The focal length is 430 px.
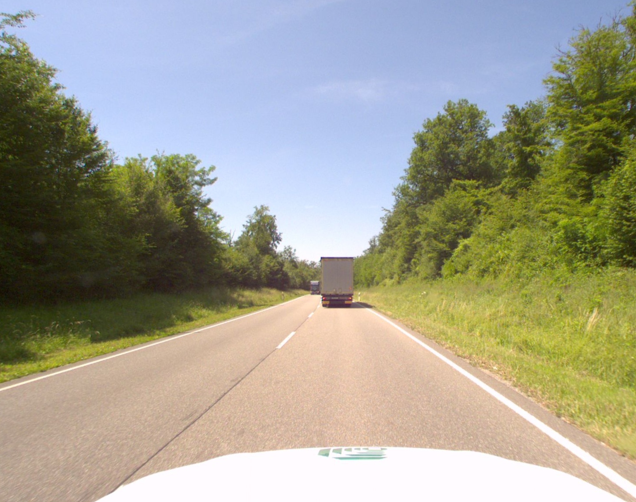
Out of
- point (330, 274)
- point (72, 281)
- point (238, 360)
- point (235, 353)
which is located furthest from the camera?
point (330, 274)

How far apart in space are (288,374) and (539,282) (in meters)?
14.3

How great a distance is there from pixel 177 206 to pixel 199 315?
42.4 ft

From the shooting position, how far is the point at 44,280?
17535mm

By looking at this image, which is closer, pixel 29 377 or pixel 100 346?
pixel 29 377

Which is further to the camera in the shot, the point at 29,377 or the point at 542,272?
the point at 542,272

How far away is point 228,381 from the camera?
715cm

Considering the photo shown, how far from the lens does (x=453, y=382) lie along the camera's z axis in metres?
6.56

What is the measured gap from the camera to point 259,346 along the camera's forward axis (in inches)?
453

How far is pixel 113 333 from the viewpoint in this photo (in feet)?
50.7

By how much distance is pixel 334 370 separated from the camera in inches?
307

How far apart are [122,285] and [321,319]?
12080 mm

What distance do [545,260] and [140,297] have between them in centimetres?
2260

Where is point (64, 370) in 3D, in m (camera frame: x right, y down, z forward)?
(-5.01, 2.38, 8.71)

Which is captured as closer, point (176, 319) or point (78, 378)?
point (78, 378)

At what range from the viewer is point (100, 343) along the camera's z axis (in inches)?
542

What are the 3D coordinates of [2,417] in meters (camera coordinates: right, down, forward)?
(-3.97, 2.10, 5.54)

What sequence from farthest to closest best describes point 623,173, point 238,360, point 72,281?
point 72,281 → point 623,173 → point 238,360

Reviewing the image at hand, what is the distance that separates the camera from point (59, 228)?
18.8 meters

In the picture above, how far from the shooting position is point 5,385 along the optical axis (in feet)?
24.8

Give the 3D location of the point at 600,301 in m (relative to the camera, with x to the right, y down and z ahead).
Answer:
(8.32, 1.47, 11.89)

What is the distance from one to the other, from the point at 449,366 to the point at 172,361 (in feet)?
19.5

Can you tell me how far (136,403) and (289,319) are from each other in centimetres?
1602
